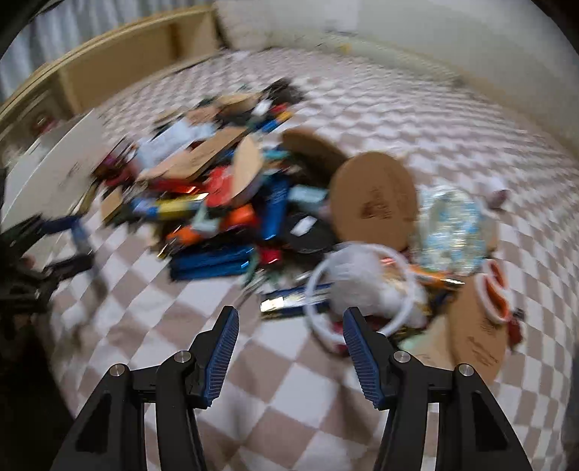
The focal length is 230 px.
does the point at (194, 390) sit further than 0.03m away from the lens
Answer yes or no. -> Yes.
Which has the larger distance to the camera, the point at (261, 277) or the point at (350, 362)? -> The point at (261, 277).
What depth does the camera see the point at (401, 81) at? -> 0.574m.
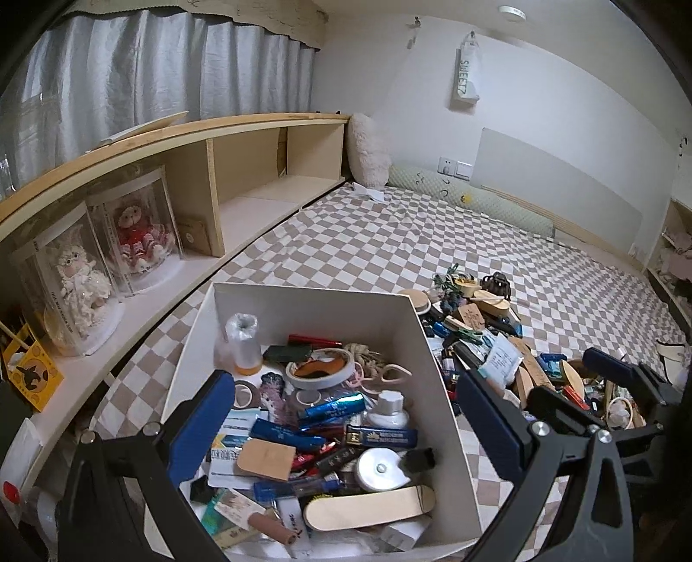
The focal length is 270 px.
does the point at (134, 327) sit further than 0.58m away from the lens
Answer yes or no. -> No.
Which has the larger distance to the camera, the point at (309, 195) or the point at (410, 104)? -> The point at (410, 104).
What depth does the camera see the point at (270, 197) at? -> 0.826m.
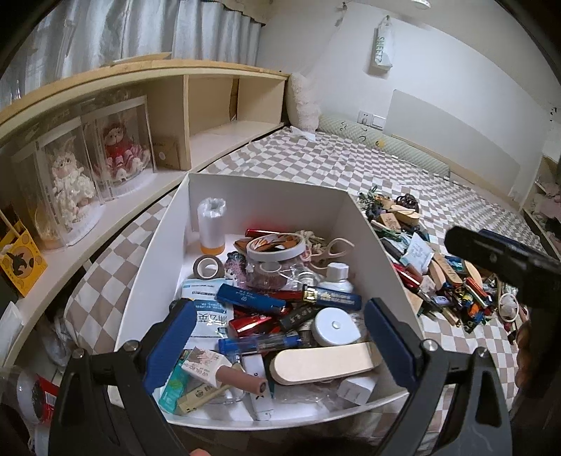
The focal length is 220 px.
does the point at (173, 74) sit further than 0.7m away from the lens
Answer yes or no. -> No.
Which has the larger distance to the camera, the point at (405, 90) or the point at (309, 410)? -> The point at (405, 90).
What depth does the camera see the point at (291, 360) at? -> 0.180m.
